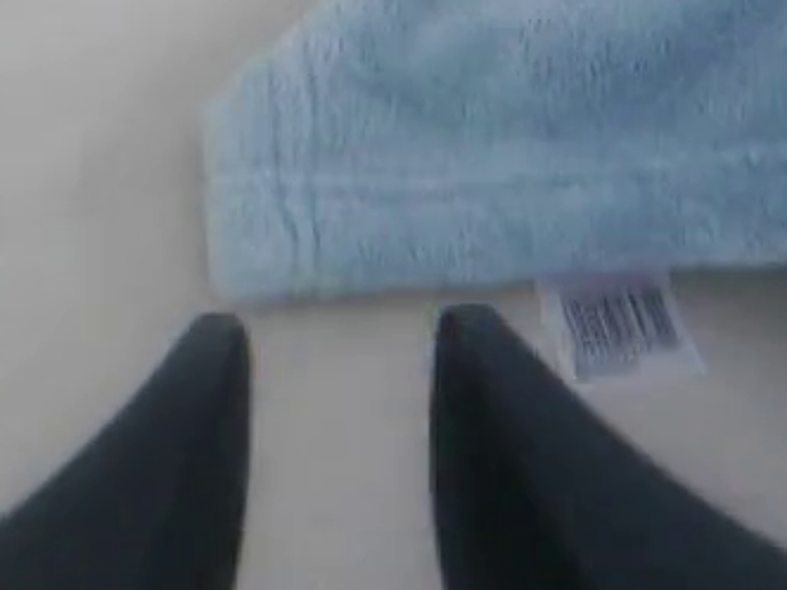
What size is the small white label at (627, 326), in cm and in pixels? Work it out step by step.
Physical span ≈ 2.8 cm
Opposite edges: (551, 332), (684, 322)
Span in pixels = √((684 − 551)² + (332 − 322)²) = 133 px
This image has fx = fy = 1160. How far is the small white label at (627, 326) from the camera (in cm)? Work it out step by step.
Distance = focal length × physical span ÷ span in pixels = 1160 × 2.8 ÷ 133 = 24.4 cm
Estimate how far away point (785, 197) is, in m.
0.225
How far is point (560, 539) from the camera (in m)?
0.074
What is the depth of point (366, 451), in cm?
21.3
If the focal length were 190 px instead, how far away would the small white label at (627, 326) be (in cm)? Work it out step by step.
Distance = focal length × physical span ÷ span in pixels = 190 × 2.8 ÷ 133 = 4.0 cm
